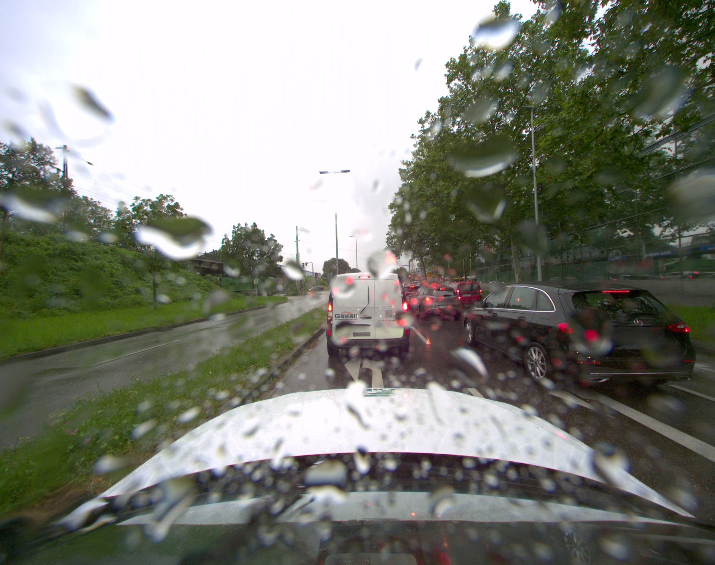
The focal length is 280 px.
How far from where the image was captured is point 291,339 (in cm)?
707

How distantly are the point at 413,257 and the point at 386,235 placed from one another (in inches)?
306

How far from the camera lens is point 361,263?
18.4 ft

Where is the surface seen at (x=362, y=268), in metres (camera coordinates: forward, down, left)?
(5.66, -0.29, -0.10)

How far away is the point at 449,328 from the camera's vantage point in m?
11.2

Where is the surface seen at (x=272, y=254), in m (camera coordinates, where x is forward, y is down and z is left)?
(33.74, -3.28, 10.14)

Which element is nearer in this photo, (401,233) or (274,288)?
(401,233)

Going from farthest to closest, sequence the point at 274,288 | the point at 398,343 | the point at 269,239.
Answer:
the point at 274,288 > the point at 269,239 > the point at 398,343

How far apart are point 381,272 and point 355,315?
1.04m

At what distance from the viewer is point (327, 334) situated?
222 inches

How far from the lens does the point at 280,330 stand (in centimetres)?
858

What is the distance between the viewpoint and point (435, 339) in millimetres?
11185

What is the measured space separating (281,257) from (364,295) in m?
28.4

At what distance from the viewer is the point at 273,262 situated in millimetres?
32673

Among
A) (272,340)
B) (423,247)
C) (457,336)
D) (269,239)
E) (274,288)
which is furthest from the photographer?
(274,288)

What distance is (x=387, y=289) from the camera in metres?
5.61

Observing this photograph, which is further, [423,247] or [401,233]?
[423,247]

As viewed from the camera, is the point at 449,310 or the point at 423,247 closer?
the point at 449,310

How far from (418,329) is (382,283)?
1144mm

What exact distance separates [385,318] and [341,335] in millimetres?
943

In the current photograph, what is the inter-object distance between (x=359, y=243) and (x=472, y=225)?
17.5 meters

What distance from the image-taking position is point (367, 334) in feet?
18.2

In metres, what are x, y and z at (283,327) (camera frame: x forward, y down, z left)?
(9.20, 1.45, 2.41)
